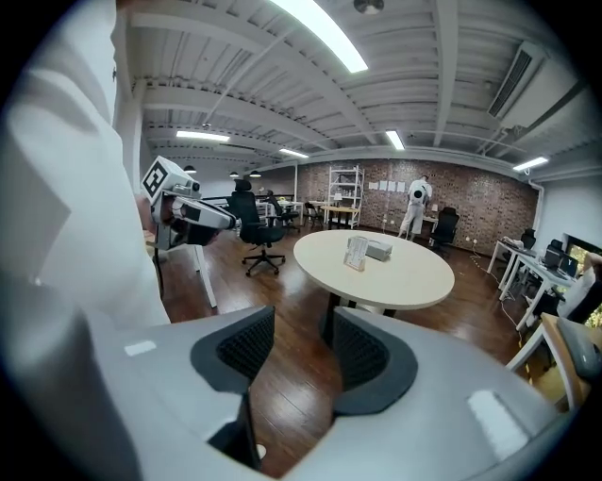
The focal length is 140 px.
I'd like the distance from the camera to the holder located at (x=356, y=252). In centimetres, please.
It's 66.2 centimetres away.
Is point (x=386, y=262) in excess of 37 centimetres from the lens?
yes
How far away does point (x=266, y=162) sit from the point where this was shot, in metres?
5.892 metres.
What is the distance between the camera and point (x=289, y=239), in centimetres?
Depth: 332.8 centimetres.
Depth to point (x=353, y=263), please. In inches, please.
I'd estimate 26.0 inches.
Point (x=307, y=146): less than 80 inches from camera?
no
